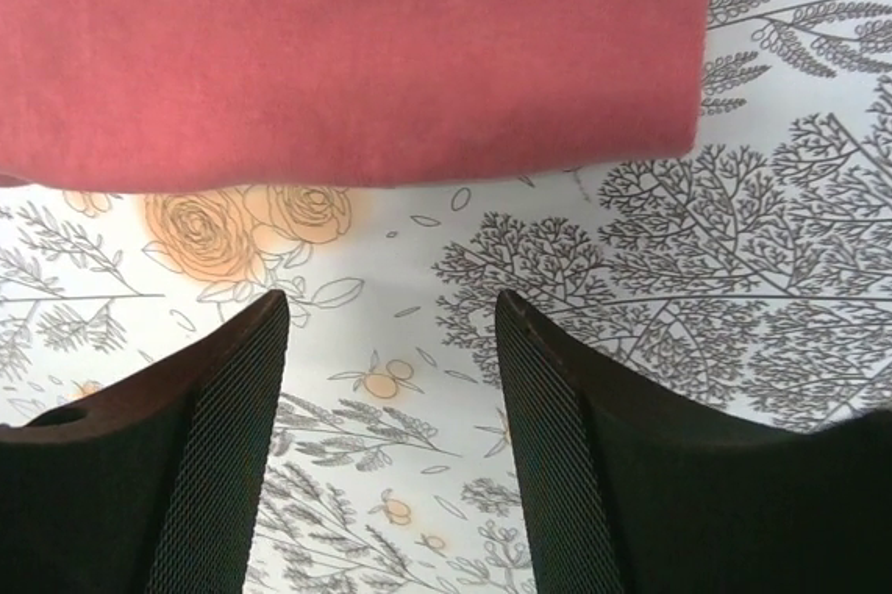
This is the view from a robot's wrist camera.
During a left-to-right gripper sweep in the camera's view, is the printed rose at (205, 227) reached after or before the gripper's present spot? before
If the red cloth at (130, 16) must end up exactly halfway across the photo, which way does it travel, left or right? right
